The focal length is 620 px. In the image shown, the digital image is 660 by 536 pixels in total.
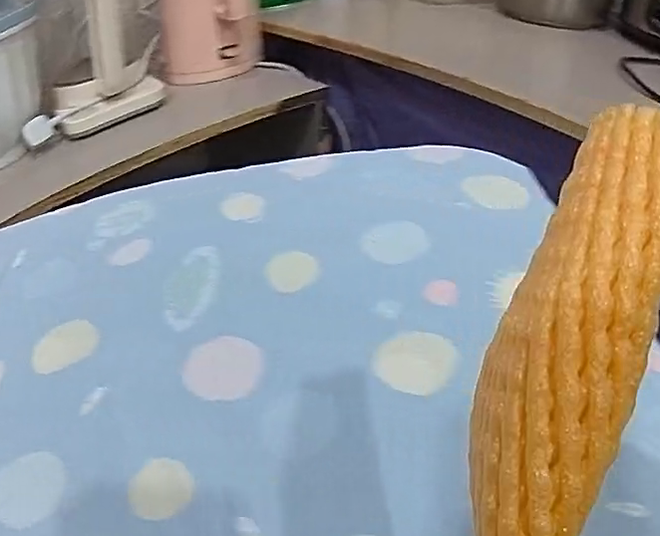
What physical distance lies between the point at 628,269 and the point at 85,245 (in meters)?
0.429

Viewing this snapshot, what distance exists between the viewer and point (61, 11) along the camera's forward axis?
0.686 m

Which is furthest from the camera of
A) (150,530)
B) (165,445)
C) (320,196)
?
(320,196)

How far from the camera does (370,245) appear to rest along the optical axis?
409mm

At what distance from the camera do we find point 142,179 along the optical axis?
0.683 m

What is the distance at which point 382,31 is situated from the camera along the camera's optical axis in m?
0.769

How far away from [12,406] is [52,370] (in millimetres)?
34

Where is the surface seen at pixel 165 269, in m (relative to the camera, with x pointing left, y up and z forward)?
(0.112, 0.003, 0.409)

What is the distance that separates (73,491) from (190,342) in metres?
0.111

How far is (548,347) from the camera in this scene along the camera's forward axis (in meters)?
0.101

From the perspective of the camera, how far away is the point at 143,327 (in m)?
0.369

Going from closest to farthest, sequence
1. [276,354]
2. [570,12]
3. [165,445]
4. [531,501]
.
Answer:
[531,501]
[165,445]
[276,354]
[570,12]

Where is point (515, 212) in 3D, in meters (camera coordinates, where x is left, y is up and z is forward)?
(-0.136, 0.044, 0.446)

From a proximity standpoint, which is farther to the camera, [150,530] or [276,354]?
[276,354]

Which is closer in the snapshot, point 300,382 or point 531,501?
point 531,501

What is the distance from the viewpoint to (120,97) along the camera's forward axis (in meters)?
0.751

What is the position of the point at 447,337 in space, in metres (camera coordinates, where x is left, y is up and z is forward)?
(-0.066, -0.039, 0.341)

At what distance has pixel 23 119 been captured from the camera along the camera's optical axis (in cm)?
69.1

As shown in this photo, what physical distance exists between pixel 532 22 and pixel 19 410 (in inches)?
31.06

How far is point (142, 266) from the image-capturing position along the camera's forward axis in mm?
416

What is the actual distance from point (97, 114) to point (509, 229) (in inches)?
21.47

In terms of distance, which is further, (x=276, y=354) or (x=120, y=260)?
(x=120, y=260)

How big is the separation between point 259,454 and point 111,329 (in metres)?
0.144
